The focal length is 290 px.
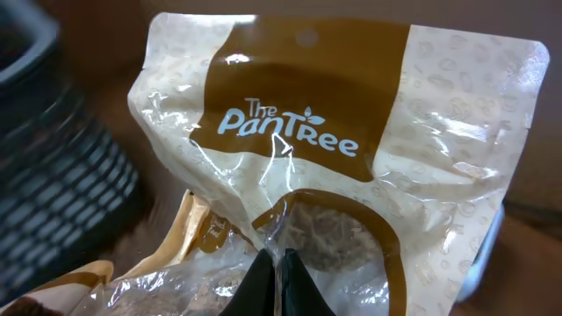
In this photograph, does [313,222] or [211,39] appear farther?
[211,39]

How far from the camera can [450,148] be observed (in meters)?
0.097

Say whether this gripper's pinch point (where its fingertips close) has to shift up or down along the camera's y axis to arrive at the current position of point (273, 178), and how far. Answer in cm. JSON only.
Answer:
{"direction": "up", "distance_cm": 2.8}

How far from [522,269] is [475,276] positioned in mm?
100

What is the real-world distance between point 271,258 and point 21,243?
1.354 ft

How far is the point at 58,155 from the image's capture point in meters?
0.320

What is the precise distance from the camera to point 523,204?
380 millimetres

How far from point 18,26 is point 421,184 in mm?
455

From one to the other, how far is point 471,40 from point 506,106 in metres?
0.025

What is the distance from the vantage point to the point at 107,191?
1.318 ft

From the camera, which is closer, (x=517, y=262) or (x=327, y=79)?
(x=327, y=79)

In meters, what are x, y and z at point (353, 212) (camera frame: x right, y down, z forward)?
(0.026, 0.019, 0.097)

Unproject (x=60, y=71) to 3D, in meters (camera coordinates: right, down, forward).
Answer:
(-0.225, -0.089, 0.291)

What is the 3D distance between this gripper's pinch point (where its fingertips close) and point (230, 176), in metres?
0.032

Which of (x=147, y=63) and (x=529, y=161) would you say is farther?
(x=529, y=161)

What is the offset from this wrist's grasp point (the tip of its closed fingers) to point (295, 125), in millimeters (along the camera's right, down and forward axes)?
(6, -46, 7)

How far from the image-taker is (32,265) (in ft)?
1.229

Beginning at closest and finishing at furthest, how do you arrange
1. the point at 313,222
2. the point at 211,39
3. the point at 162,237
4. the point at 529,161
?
the point at 313,222 → the point at 211,39 → the point at 529,161 → the point at 162,237

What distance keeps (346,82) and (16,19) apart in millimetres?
426

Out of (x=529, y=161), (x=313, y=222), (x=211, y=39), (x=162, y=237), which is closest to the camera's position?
(x=313, y=222)

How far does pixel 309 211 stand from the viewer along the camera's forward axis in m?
0.093

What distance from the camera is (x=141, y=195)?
475 mm

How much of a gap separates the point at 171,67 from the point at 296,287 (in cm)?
9.9

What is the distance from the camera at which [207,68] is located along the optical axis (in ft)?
0.361

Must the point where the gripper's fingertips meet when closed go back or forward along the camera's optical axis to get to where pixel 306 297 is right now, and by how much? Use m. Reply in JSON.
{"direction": "back", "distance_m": 0.032}

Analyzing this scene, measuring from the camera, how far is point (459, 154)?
0.319 ft

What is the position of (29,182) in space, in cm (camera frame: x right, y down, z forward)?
(-27.5, 2.7, 31.1)
